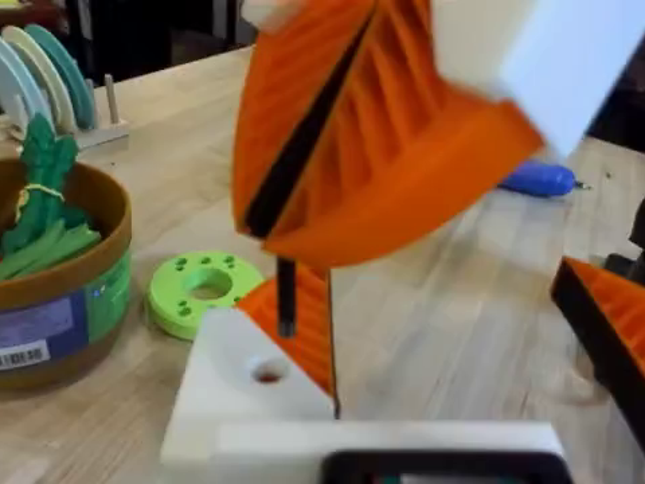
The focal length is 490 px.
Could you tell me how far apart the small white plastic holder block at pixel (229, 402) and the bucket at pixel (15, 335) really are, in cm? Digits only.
24.6
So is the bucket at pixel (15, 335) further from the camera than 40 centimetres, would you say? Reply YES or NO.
NO
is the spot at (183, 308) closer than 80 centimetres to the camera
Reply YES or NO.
YES
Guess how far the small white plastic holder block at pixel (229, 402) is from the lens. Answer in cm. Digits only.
7.7
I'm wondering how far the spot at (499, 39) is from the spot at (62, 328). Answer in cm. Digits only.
28.0
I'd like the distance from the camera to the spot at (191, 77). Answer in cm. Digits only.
80.7
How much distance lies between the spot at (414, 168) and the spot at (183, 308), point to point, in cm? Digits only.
29.0
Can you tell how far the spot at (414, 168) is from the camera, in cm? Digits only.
10.4
